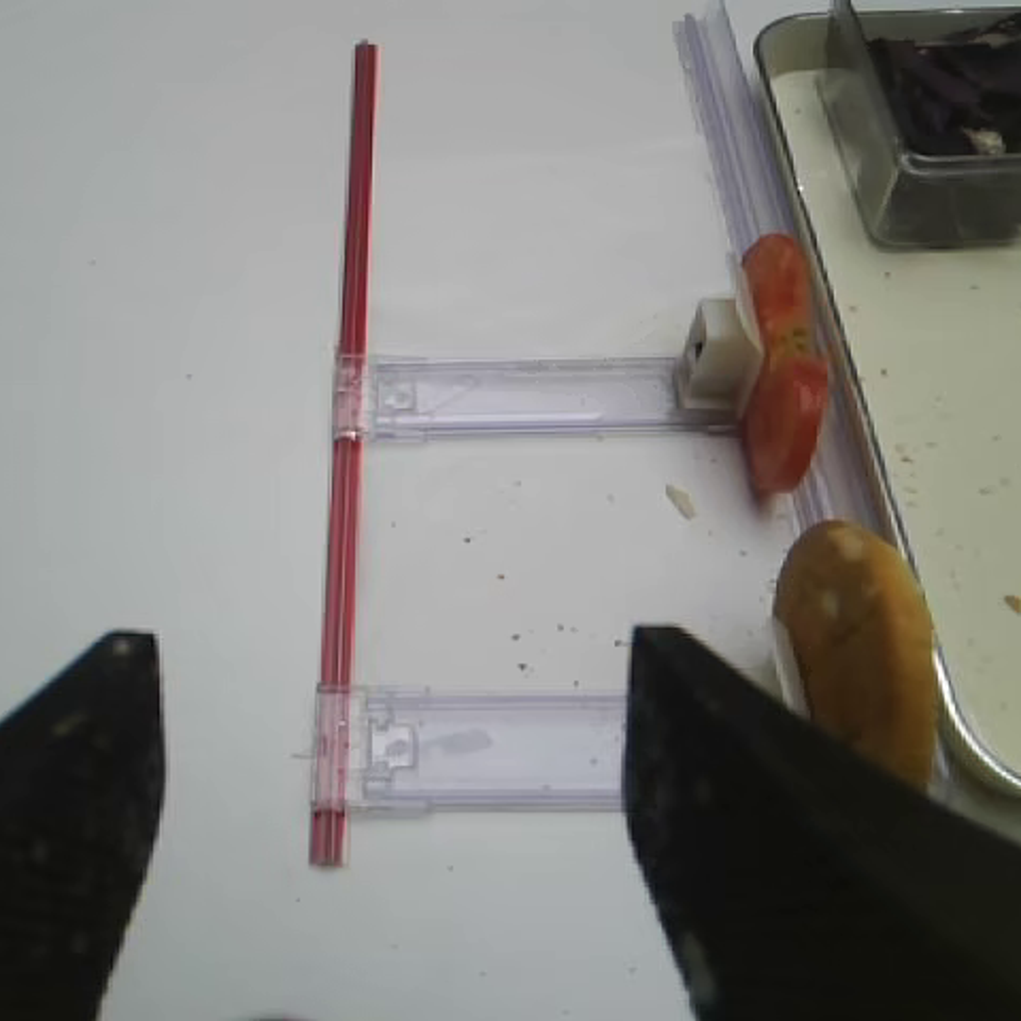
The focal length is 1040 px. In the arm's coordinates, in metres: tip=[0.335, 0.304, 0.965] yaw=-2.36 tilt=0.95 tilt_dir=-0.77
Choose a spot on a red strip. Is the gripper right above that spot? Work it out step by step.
Red strip: at (343, 426)
Where the gripper would land: (401, 968)
Offset right in the picture ≈ -0.020 m
Offset up in the picture ≈ 0.189 m
Picture right, in the arm's axes = (cos(yaw), sin(yaw)) = (cos(-2.36), sin(-2.36)) = (-0.710, -0.704)
Picture up, in the arm's axes = (-sin(yaw), cos(yaw)) = (0.704, -0.710)
Move = offset right × picture right + offset up × picture up = -0.020 × (-0.710, -0.704) + 0.189 × (0.704, -0.710) = (0.147, -0.120) m
Goal = tip + move = (0.335, 0.304) + (0.147, -0.120) = (0.482, 0.184) m
Length of the move = √(0.147² + (-0.120)²) = 0.190 m
Lined up (within 0.02 m)? 0.190 ≥ 0.02, so no
